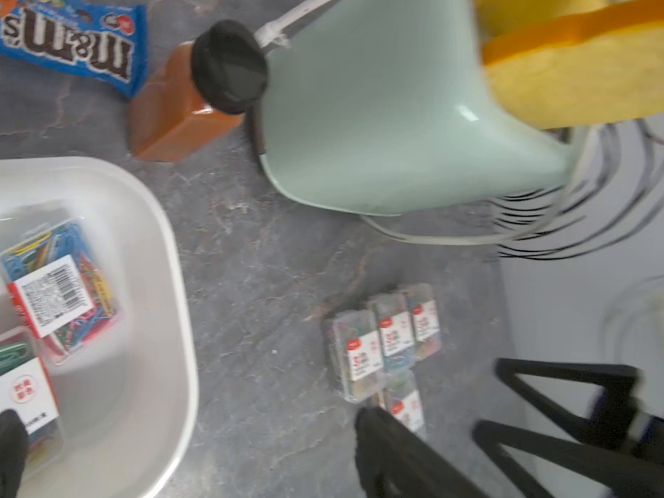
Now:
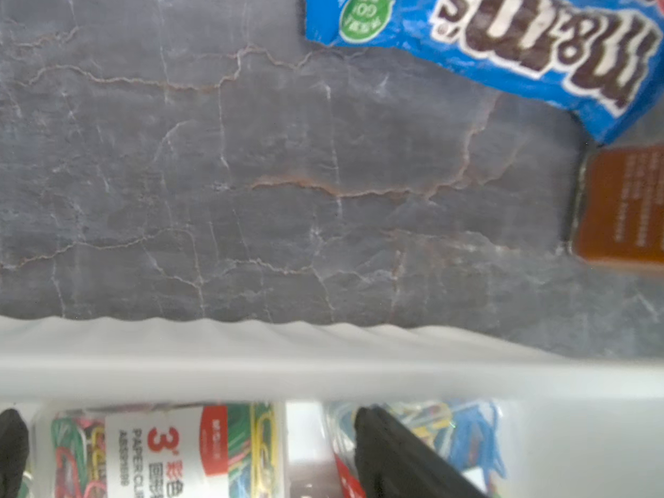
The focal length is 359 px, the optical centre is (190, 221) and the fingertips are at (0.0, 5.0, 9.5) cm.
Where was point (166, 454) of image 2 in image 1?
out of view
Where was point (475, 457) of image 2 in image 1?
[70, 251]
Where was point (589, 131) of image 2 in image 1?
[122, 92]
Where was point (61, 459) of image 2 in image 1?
out of view
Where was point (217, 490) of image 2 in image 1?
out of view
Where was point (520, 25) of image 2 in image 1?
[49, 38]
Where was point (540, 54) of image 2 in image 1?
[67, 52]
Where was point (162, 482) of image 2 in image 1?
out of view
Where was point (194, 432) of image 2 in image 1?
out of view
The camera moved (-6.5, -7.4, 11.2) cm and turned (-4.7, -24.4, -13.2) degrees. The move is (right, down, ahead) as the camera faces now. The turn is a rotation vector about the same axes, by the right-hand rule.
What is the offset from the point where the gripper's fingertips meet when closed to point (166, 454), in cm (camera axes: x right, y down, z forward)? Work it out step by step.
Match in image 1: out of view, so can't triangulate
Depth ~ 9.4 cm
Right of the camera ~ -0.6 cm
Down from the camera ~ 5.7 cm
Offset = (right, down, depth) - fingertips = (-0.6, 5.7, 9.4) - (0.0, 5.0, 9.5) = (-0.6, 0.7, -0.1) cm
Between the fingers? yes
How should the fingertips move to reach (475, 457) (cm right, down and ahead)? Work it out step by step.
Match in image 1: (70, 251)
Lens distortion: small
Without the rotation = (70, 251) rotated by (4.7, 24.4, 13.2) degrees = (226, 211)
Disparity in x = 226 - 475 = -249 px
Pixels from centre = 226 - 190 = 36 px
Depth = (focal length * move right - pixels from centre * move ahead) / disparity = (359 * (-6.5) - 36 * 11.2) / (-249) = (-2333.5 - 403.2) / (-249) = -2736.7 / (-249) = 11.0 cm
Right of the camera ~ 8.8 cm
Down from the camera ~ 6.8 cm
Offset = (right, down, depth) - fingertips = (8.8, 6.8, 11.0) - (0.0, 5.0, 9.5) = (8.8, 1.8, 1.5) cm
Between the fingers? no
